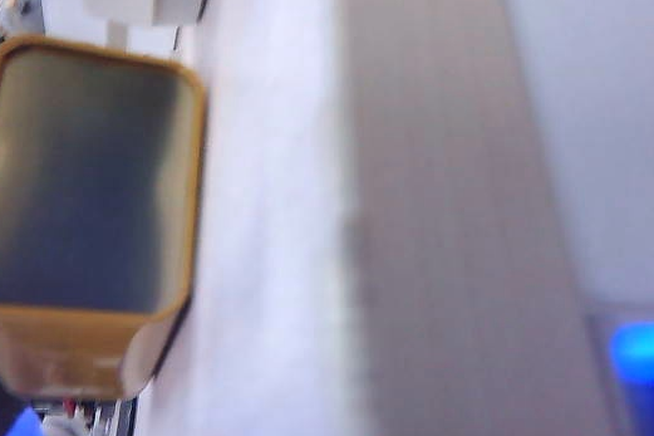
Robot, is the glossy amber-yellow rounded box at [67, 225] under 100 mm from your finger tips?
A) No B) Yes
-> B
